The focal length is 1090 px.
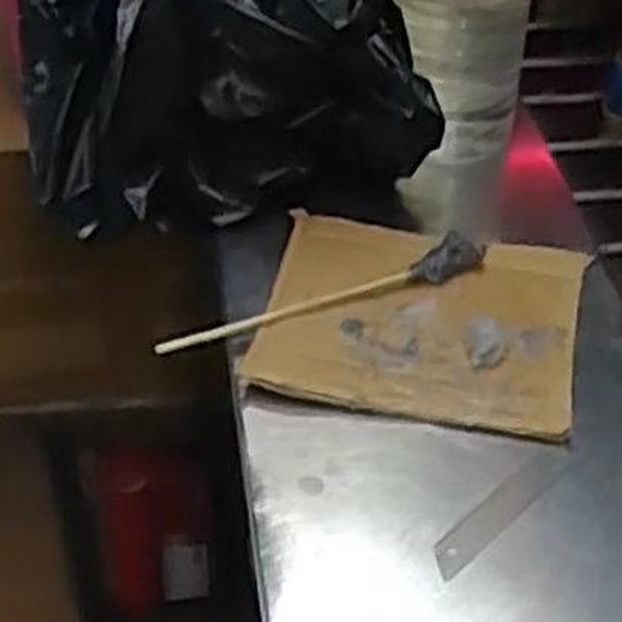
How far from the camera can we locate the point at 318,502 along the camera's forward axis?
20.90 inches

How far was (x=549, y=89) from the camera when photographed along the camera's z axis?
93.4 cm

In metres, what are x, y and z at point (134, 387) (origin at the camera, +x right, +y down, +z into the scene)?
(-0.162, 0.072, 1.047)

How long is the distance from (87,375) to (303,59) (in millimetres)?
515

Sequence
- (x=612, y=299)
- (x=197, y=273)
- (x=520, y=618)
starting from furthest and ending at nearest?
(x=197, y=273), (x=612, y=299), (x=520, y=618)

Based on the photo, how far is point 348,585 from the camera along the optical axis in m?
0.497

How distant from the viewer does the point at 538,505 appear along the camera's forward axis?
52.5cm

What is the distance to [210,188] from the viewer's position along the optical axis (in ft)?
2.189

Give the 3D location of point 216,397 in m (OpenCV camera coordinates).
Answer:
(-0.087, 0.083, 1.048)

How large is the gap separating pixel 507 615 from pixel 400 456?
0.344 feet

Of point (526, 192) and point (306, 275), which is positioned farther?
point (526, 192)

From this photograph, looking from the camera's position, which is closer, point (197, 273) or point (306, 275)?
point (306, 275)

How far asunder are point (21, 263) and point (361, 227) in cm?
39.3

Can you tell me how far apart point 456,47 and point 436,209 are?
11.8cm

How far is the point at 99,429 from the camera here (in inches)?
45.52

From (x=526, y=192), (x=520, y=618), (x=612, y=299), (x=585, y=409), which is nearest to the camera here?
(x=520, y=618)

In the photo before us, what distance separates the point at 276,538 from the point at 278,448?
0.167 ft

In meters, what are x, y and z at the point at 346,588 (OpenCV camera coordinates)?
(0.017, 0.126, 0.496)

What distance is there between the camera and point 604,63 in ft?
2.978

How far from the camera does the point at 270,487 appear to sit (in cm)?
53.8

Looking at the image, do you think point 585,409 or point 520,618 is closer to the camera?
point 520,618

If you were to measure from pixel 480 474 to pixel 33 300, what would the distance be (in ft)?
1.849

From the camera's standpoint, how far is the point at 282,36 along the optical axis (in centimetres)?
60.0
